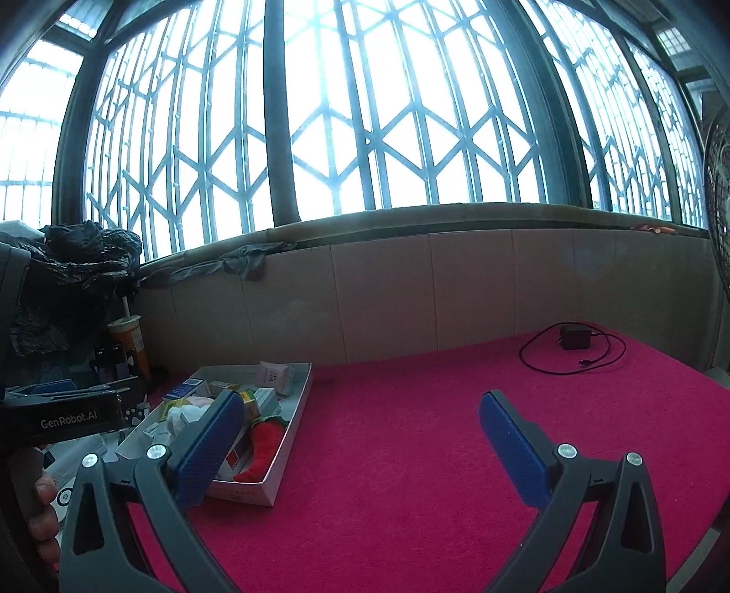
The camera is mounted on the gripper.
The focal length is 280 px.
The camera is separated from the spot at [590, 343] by 45.8 cm.
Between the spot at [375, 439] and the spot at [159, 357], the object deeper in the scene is the spot at [159, 357].
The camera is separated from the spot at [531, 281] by 56.7 cm.
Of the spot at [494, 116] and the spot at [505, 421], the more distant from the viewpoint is the spot at [494, 116].
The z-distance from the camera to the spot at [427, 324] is 58.4 cm.
